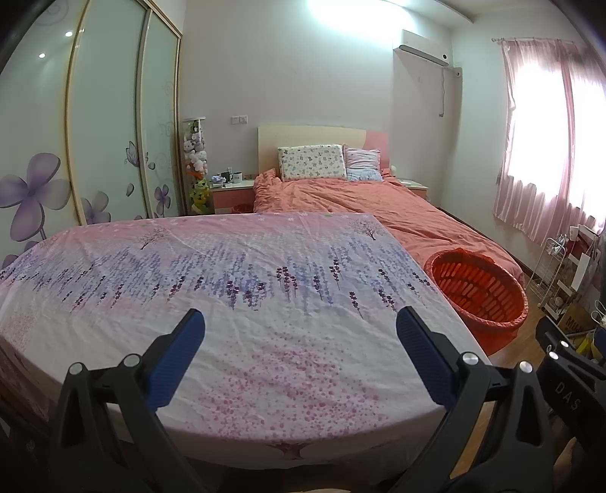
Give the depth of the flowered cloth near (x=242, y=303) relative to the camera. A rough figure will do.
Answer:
32 centimeters
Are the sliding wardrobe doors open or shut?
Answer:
They look shut.
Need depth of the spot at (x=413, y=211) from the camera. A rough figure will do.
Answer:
154 centimeters
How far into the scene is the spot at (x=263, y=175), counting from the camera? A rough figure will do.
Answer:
209 centimeters
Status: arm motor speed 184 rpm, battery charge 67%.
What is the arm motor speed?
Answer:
184 rpm
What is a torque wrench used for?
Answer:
It tightens a bolt or nut to a chosen amount of turning force.
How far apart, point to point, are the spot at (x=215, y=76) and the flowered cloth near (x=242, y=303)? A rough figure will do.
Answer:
246 centimeters
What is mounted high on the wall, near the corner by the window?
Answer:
A white air conditioner.
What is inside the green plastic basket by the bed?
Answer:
The basket is red-orange, and it looks empty.
